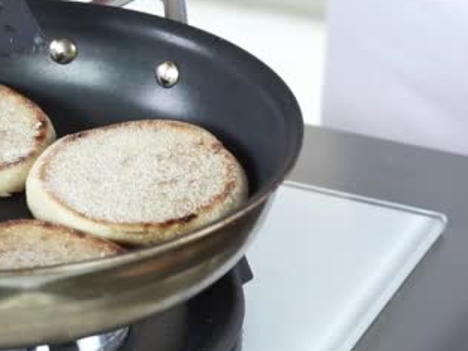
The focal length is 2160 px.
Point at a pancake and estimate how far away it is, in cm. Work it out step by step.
Position in the image: (136, 181)
Edge pixels: (26, 185), (245, 176)
Size in pixels = √((245 - 26)² + (185 - 176)²) = 219 px
Actual size ≈ 10.5 cm
Depth = focal length × actual size / size in pixels = 2160 × 10.5 / 219 = 103.6 cm
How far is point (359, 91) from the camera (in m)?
1.37
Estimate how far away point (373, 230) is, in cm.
107.9
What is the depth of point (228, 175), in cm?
102.5
